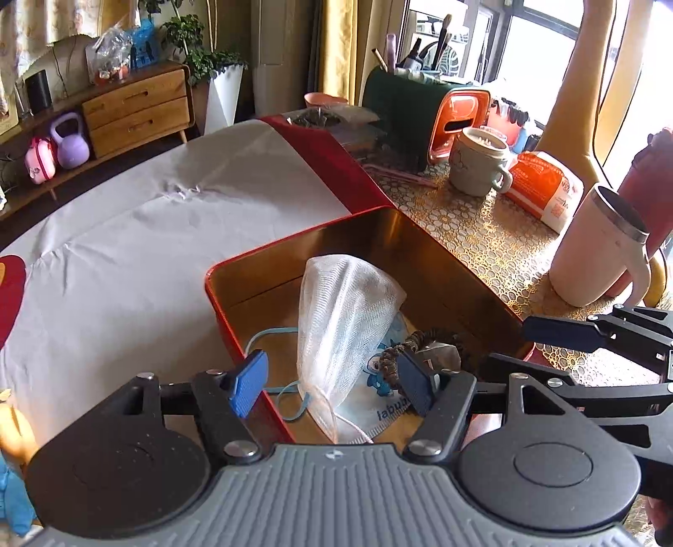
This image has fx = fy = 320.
<question>Which of the orange packet at (x=542, y=185) or pixel (x=360, y=288) is the shorter distance from the camera?</question>
<answer>pixel (x=360, y=288)</answer>
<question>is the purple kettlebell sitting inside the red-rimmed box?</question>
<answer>no, it's over on the wooden furniture in the background.</answer>
<question>Report the depth value at pixel (x=201, y=120). (Unit: centimeters) Roughly is fine.</question>
<answer>133 cm</answer>
<question>Need depth of the pale mug at (x=479, y=162) from the camera. (Unit: centimeters) Roughly is fine.</question>
<answer>37 cm</answer>
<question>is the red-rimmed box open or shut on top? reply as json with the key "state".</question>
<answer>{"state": "open"}</answer>
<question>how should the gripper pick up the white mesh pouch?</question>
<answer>pinch the soft mesh gently and lift it slowly straight up so it doesn't snag on the stuff around it.</answer>
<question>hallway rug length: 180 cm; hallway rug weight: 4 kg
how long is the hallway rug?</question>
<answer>180 cm</answer>
<question>Please tell me the depth of pixel (x=273, y=317) as seen from the camera. (Unit: centimeters) Roughly is fine.</question>
<answer>25 cm</answer>
